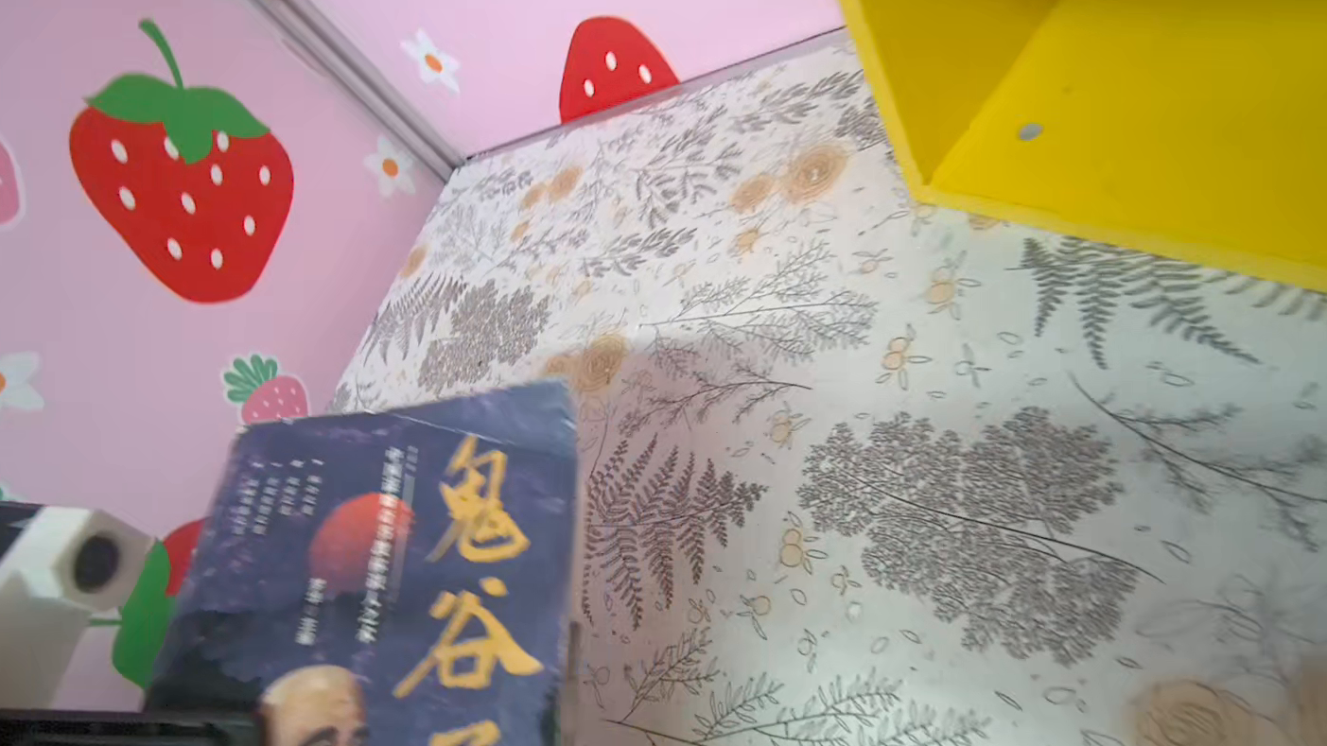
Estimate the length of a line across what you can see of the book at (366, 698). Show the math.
Physical span ≈ 14.4 cm
Edges: (148, 692), (562, 704)
Span in pixels = sqrt((562 - 148)^2 + (704 - 692)^2) = 414 px
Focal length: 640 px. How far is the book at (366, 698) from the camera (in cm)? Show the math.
Distance from the camera = focal length * physical span / span in pixels = 640 * 14.4 / 414 = 22.3 cm
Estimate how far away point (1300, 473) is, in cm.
19.5
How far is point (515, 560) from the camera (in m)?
0.23
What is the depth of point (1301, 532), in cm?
18.9
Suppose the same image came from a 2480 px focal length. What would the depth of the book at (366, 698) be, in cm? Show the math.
Distance from the camera = focal length * physical span / span in pixels = 2480 * 14.4 / 414 = 86.3 cm
